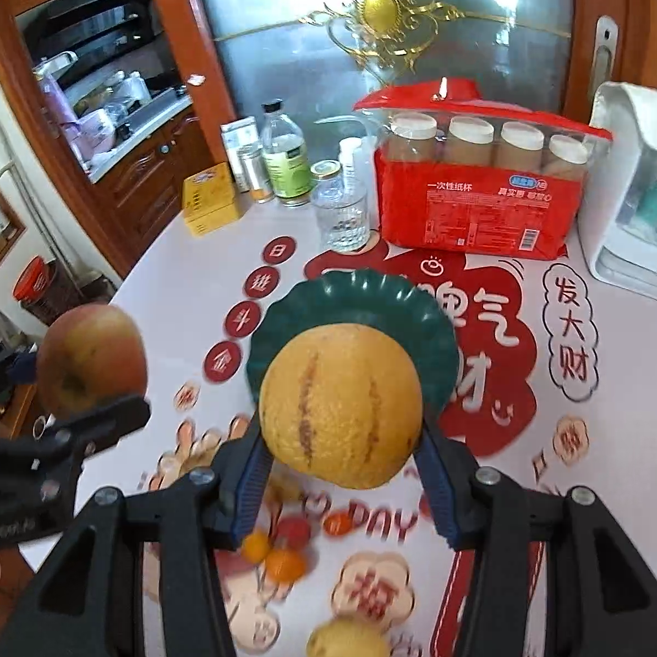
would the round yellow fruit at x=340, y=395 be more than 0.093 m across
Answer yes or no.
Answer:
No.
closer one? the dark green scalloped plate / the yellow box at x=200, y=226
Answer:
The dark green scalloped plate.
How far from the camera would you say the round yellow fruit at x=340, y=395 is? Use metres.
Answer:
0.090 m.
